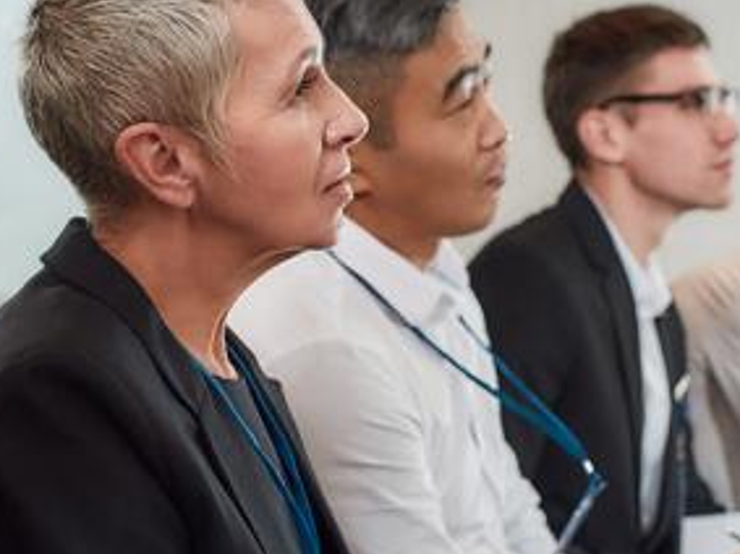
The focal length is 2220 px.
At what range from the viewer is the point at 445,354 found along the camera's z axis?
7.25 ft

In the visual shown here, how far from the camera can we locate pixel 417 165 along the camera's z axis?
90.8 inches

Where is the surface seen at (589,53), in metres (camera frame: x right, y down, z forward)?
(0.32, -0.33, 3.26)

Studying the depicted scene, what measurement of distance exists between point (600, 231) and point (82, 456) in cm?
166

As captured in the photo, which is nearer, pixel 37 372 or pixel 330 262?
pixel 37 372

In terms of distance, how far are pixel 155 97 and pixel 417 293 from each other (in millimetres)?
631

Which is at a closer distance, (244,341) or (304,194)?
(304,194)

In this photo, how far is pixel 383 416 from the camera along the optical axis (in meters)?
1.95

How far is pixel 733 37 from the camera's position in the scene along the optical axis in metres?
5.78

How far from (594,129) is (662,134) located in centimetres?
10

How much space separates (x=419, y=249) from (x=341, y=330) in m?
0.35

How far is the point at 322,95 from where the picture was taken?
5.58ft

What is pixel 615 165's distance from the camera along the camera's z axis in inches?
125

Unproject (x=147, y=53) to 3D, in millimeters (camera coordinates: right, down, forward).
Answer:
(-164, -165, 1637)

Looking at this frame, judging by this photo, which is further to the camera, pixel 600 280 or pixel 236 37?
pixel 600 280

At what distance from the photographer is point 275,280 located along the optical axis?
82.7 inches

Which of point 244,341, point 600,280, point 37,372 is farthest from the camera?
point 600,280

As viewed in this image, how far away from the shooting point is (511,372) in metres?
2.73

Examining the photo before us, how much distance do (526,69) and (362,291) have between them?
3781mm

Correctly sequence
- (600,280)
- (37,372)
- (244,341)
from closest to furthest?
(37,372), (244,341), (600,280)

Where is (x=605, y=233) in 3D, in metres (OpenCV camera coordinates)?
(0.32, -0.06, 3.03)

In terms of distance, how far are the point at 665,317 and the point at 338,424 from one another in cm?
131

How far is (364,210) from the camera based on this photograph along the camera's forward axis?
232 centimetres
